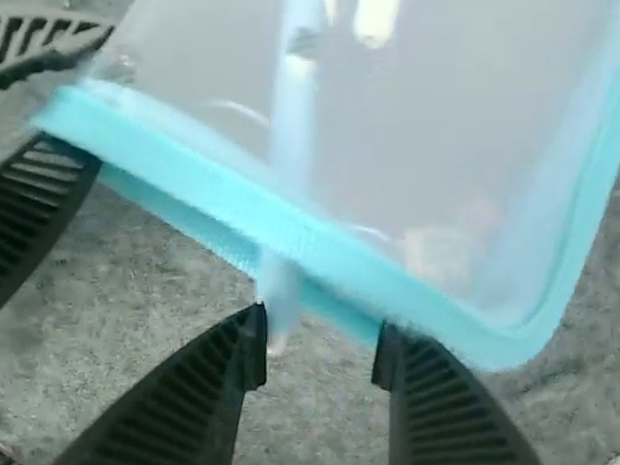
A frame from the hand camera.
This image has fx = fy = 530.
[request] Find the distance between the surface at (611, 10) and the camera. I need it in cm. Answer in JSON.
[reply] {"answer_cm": 21.2}
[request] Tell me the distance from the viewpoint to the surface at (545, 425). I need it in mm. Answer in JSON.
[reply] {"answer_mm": 269}
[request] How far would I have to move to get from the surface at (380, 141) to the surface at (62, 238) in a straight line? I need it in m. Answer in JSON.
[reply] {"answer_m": 0.145}
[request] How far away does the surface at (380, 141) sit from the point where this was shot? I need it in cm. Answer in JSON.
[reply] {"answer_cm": 21.2}
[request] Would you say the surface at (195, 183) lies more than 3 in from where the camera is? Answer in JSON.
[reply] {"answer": true}
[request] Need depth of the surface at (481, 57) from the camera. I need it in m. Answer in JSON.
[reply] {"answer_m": 0.218}
